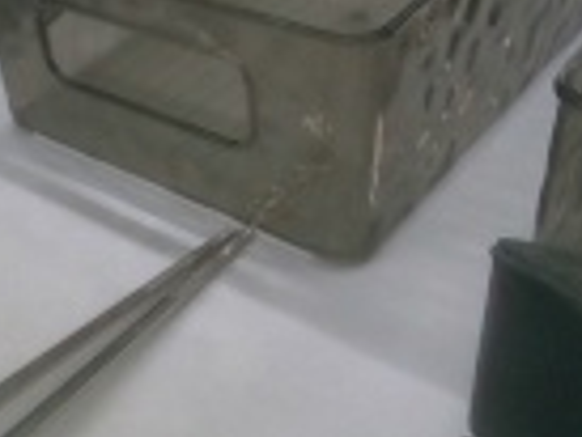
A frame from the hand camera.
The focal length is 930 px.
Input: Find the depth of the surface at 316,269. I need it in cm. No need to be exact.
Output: around 28 centimeters
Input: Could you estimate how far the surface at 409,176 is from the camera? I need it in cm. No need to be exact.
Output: around 28 centimeters
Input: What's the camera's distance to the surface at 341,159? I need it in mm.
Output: around 257 millimeters
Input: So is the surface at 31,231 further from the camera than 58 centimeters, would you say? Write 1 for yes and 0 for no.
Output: 0
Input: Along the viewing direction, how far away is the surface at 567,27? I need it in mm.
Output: around 363 millimeters
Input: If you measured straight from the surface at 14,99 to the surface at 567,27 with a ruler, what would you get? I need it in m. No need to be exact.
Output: around 0.20 meters
